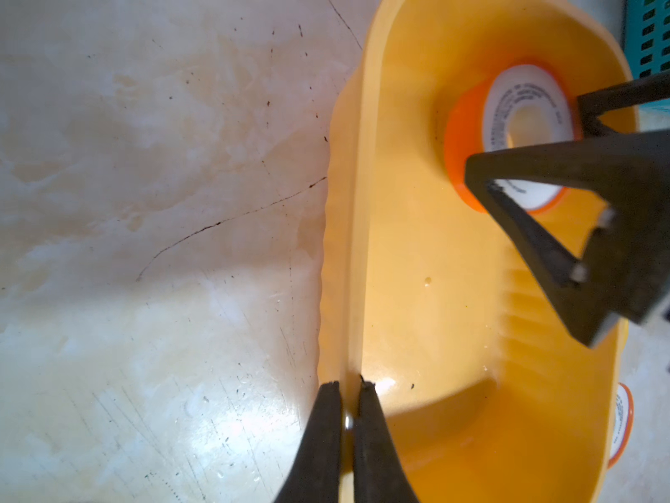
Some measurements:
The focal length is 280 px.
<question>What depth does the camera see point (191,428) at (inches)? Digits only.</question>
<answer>5.3</answer>
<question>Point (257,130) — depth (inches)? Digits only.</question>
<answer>5.1</answer>
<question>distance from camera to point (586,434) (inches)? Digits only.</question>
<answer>6.3</answer>
